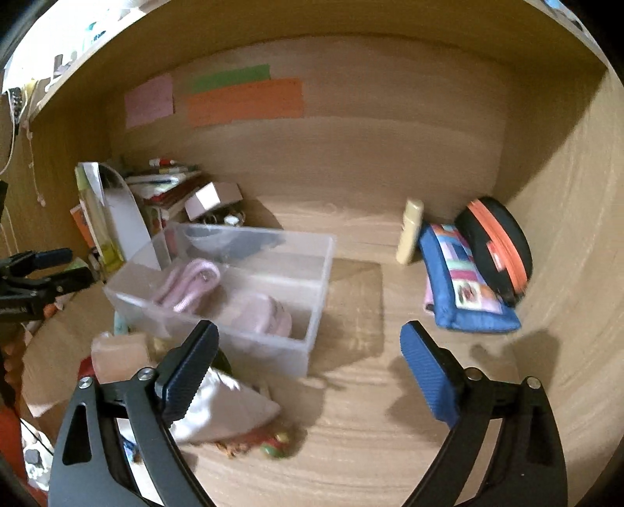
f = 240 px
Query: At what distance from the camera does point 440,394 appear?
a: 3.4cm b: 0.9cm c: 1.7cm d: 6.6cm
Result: d
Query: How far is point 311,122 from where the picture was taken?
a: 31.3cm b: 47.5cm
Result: a
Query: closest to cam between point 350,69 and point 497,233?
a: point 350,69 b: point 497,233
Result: b
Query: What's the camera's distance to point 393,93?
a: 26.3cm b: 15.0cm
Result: a
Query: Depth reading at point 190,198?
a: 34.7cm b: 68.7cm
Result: a
